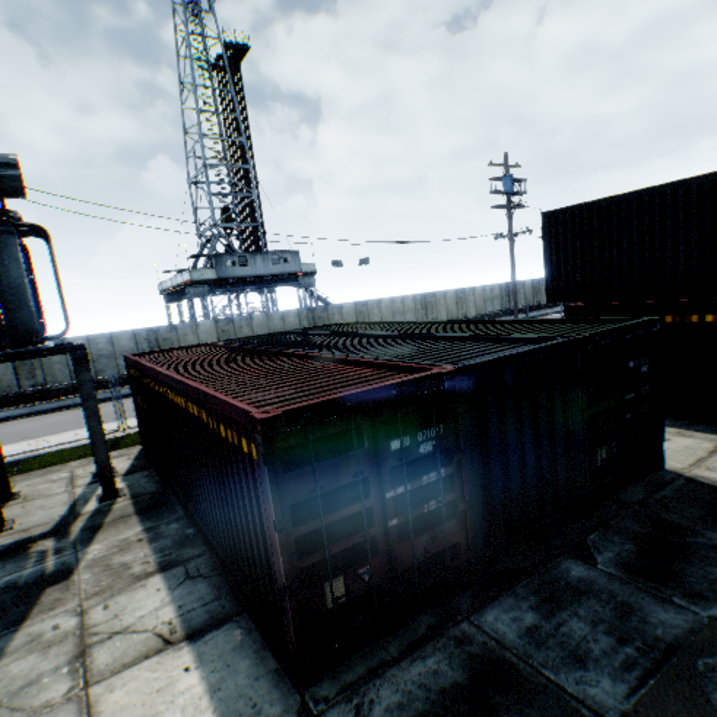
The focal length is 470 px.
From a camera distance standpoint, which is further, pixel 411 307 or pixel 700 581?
pixel 411 307

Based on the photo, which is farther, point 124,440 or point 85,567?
point 124,440

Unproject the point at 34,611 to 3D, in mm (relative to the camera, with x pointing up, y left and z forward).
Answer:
(-3760, 4781, 7103)

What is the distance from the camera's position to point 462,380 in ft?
19.5

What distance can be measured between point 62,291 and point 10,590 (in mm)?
6197

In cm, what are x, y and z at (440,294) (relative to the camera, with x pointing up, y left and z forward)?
(575, -753, 4222)

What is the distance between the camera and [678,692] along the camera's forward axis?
13.8 feet

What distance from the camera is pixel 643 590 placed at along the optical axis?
563 cm

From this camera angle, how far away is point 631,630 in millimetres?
5048

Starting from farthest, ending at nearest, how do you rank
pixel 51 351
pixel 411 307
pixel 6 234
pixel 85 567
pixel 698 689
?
pixel 411 307
pixel 51 351
pixel 6 234
pixel 85 567
pixel 698 689

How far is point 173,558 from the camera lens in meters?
8.06

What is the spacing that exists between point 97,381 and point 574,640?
97.8 feet

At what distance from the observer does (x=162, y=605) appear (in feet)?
22.3

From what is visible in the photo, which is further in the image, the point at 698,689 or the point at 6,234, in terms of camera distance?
the point at 6,234

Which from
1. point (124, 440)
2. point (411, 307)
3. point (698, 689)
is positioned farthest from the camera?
point (411, 307)

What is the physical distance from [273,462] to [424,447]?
1.94 m

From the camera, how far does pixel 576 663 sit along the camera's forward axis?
15.5 ft

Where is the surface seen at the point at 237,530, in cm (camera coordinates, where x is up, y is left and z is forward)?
(-238, 164, 645)

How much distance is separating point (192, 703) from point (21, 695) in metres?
2.14

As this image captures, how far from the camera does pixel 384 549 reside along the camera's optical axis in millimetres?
5454

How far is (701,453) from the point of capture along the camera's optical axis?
932cm

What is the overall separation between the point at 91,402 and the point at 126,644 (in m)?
6.35

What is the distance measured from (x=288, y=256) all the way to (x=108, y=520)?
30.6 m
